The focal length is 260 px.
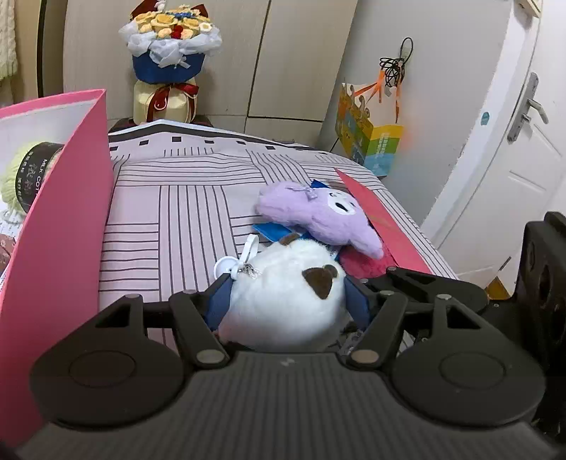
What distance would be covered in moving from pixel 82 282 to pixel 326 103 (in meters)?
1.08

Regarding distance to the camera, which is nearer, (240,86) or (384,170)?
(384,170)

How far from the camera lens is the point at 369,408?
40 mm

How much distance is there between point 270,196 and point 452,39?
26.68 inches

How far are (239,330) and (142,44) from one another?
2.013 feet

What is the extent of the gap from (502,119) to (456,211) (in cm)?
29.8

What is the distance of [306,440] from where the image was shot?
0.111 ft

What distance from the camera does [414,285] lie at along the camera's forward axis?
15.8 centimetres

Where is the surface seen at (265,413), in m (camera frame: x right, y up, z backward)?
(-0.004, -0.037, -0.040)

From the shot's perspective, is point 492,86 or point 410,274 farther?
point 492,86

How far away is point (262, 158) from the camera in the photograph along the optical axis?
0.39 metres

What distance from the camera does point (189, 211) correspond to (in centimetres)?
25.5

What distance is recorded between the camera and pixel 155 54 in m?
0.46

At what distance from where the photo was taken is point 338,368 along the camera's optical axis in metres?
0.05

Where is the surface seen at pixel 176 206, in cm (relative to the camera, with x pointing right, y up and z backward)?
(-11.2, 1.3, -25.6)

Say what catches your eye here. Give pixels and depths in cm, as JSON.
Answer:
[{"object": "striped bedsheet", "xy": [169, 212], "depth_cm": 24.7}, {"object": "white plush", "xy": [283, 301], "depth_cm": 12.8}]

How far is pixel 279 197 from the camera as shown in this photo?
218mm

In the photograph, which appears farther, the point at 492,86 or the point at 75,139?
the point at 492,86
